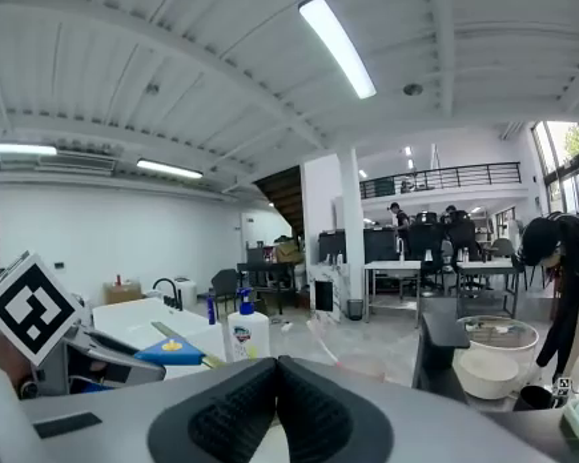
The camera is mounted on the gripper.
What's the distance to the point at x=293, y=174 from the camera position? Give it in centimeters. 456.8 centimeters.
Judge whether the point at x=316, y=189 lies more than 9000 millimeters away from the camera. No.
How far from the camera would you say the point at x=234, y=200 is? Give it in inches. 214.3 inches.
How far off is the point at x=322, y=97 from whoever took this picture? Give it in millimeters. 2532 millimeters.
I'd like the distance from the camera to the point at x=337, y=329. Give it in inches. 101.8 inches.
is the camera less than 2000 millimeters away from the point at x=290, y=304 No.
